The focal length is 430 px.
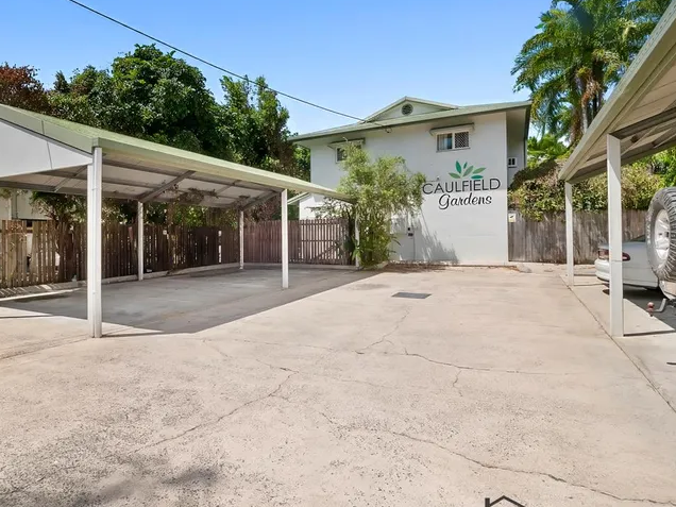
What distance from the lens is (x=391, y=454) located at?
281 cm

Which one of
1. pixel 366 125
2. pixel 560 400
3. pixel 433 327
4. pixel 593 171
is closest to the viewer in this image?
pixel 560 400

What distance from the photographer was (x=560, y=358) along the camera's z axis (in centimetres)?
497

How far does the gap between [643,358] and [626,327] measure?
1685 millimetres

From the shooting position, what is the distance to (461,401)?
373 cm

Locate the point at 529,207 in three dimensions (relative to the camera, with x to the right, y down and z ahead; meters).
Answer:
(7.27, -1.77, 17.15)

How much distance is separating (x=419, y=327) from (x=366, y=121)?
573 inches

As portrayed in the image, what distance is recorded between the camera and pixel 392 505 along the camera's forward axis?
228 cm

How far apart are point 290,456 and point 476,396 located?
6.01ft

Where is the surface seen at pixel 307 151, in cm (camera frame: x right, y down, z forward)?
(-234, -774, 3261)

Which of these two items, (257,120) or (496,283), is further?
(257,120)

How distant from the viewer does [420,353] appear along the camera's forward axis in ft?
17.0

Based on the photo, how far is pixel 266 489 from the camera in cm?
239

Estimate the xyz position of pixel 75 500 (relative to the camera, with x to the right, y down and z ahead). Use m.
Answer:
(-1.39, 1.30, 2.24)

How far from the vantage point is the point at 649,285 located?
8.35 metres

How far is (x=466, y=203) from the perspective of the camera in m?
17.3

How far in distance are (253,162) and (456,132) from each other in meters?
12.8

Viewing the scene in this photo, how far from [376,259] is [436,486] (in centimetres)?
1388

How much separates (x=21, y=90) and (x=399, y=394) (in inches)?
606

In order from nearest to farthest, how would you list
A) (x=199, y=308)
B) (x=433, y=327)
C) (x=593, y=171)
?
1. (x=433, y=327)
2. (x=199, y=308)
3. (x=593, y=171)

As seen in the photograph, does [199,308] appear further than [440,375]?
Yes

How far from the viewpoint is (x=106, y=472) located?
8.21 feet

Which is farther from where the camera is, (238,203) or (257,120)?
(257,120)
